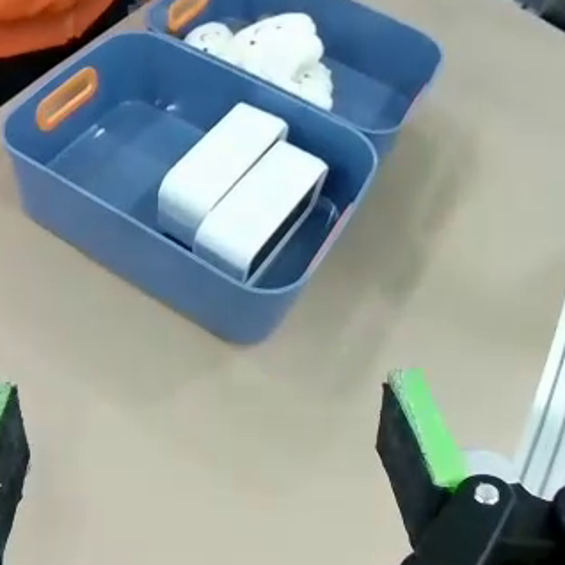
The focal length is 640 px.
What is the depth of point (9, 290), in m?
0.523
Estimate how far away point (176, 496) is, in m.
0.435
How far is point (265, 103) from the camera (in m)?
0.581
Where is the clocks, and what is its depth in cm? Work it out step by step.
Location: (219, 162)
Endpoints: (192, 148), (234, 184)
Size in the image = √((234 - 192)² + (184 - 148)²) = 55 px
Actual size ≈ 4.7 cm
Depth = focal length × actual size / size in the image = 640 × 4.7 / 55 = 54.7 cm
